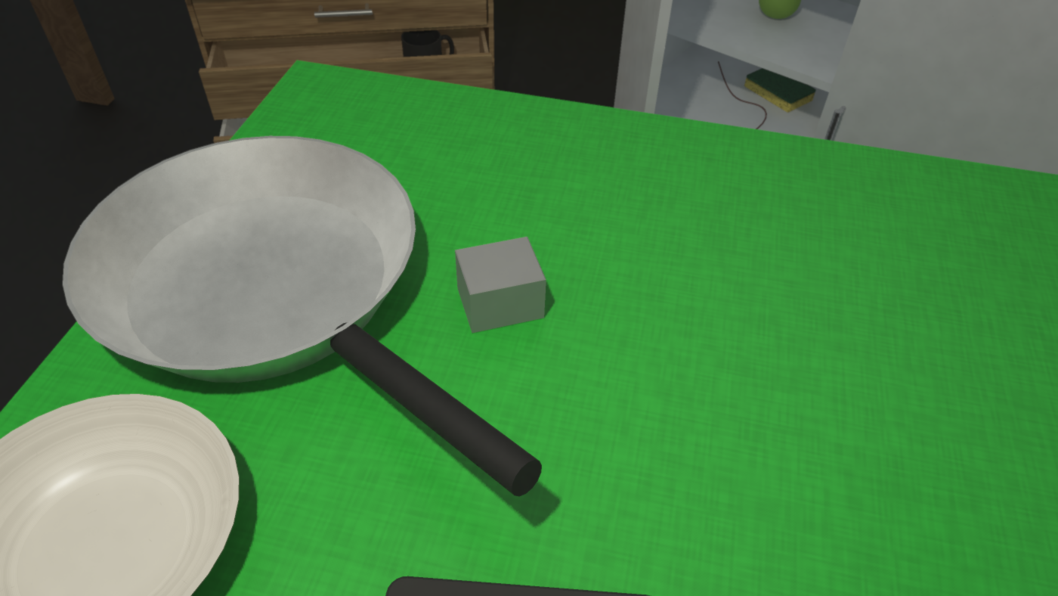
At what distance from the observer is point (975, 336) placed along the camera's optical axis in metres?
0.566

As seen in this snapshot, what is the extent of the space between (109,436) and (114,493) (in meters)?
0.035

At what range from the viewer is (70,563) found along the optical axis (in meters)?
0.434

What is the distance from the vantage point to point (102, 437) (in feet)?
1.556

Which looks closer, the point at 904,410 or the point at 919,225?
the point at 904,410

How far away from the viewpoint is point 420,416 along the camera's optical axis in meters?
0.448

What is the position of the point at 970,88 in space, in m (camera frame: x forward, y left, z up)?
(1.090, -0.615, 0.292)

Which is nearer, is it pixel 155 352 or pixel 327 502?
pixel 327 502

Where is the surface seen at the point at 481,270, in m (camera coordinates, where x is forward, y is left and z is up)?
(0.544, 0.033, 0.019)

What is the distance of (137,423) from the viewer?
47.6 cm

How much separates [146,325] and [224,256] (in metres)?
0.079

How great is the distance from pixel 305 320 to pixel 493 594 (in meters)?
0.243

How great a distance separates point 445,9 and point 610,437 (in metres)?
1.299

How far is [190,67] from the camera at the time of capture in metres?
2.198

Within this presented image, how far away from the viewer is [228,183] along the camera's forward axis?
2.096 feet

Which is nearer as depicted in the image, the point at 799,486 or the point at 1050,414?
the point at 799,486

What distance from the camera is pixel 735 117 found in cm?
145.9
